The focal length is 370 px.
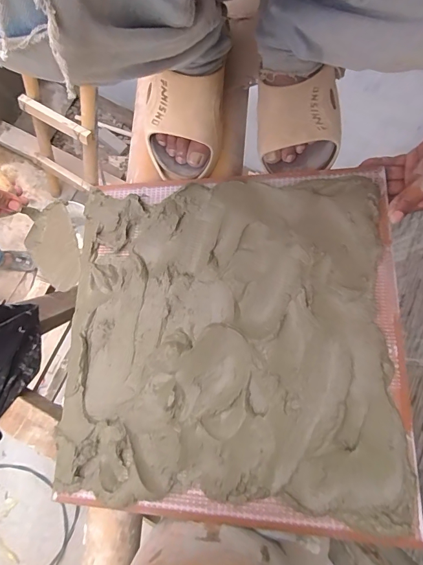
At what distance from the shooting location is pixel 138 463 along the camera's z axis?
0.44 m

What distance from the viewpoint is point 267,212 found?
46.1 centimetres

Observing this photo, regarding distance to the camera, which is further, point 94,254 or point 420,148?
point 94,254

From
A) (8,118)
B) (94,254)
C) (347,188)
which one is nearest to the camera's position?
(347,188)

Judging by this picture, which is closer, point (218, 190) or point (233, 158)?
point (218, 190)

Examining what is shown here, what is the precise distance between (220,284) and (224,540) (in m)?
0.26

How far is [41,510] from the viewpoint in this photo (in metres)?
1.92

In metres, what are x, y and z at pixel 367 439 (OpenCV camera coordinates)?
(0.160, 0.158, 0.406)

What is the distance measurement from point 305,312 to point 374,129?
1299mm

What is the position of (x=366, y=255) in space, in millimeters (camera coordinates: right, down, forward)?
(177, -33, 427)

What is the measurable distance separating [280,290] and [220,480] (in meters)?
0.21

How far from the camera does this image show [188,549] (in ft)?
1.23

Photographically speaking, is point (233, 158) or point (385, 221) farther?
point (233, 158)

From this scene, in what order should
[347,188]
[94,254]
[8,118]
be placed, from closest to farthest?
1. [347,188]
2. [94,254]
3. [8,118]

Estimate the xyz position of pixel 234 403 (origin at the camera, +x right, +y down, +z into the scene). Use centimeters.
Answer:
(2.6, 13.3, 43.9)

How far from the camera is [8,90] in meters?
2.06

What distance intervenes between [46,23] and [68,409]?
43.4 cm

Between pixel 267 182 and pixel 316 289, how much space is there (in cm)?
15.1

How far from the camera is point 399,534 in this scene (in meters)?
0.38

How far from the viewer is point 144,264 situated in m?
0.49

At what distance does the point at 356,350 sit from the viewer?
1.374ft

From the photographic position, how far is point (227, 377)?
44.7 centimetres

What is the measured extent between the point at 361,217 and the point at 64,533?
2.13 metres
